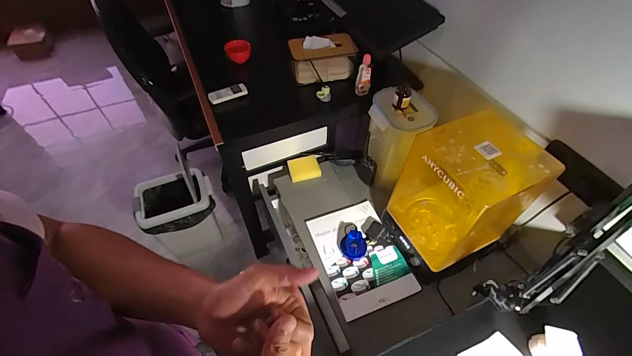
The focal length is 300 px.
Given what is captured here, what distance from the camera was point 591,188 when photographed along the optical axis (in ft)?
1.984

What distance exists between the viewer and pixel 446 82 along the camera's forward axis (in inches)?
39.40

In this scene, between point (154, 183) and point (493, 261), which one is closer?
point (493, 261)

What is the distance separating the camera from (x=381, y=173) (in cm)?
95.4

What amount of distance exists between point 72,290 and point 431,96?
42.23 inches

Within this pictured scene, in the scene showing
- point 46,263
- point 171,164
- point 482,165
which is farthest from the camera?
point 171,164

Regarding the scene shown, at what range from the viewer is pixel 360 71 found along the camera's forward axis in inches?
34.99

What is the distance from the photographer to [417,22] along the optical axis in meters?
1.179

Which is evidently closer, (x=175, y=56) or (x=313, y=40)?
(x=313, y=40)

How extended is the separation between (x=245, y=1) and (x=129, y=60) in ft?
1.807

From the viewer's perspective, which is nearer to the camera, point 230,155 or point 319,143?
point 230,155

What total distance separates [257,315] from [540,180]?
0.545 meters

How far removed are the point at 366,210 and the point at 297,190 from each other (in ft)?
0.816

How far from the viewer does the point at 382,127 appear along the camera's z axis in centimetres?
80.3

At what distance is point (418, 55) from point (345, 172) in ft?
1.405

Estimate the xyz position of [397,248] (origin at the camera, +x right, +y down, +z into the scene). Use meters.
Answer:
(0.223, 0.194, 0.829)

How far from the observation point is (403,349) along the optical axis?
0.519 metres

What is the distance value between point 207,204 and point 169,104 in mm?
414

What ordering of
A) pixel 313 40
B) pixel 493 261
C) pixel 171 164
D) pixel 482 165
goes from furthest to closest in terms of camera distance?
pixel 171 164, pixel 313 40, pixel 493 261, pixel 482 165

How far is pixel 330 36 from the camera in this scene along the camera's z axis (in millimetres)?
947

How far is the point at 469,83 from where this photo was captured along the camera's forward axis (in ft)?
3.233

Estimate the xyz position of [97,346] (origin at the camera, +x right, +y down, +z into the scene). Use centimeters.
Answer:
(-18.8, 14.5, 26.0)

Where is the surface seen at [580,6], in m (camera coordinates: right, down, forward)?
(0.719, -0.467, 0.820)
